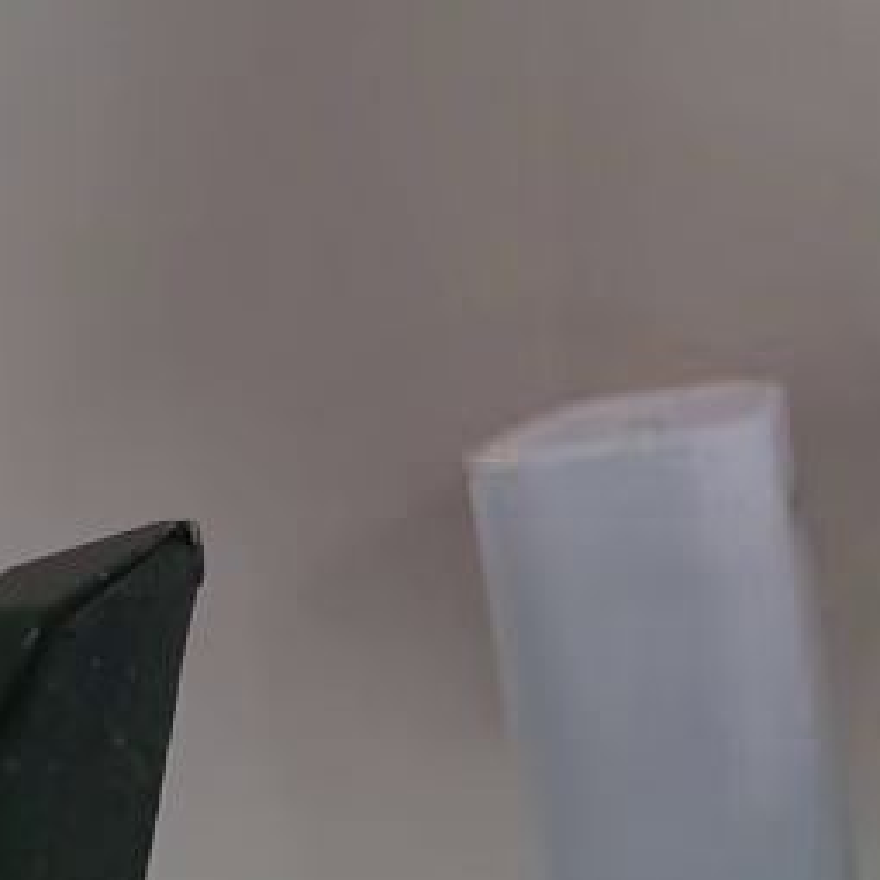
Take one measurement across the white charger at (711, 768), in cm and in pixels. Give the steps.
Real span ≈ 2.1 cm
Edge pixels: (532, 796), (829, 751)
Span in pixels = sqrt((829 - 532)^2 + (796 - 751)^2) = 300 px
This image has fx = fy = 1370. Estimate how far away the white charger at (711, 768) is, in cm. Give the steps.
Depth = focal length * real span / span in pixels = 1370 * 2.1 / 300 = 9.6 cm
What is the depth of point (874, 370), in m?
0.110
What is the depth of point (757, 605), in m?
0.094
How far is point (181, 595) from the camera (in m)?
0.097
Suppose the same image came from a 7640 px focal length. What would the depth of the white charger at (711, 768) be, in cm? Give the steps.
Depth = focal length * real span / span in pixels = 7640 * 2.1 / 300 = 53.5 cm
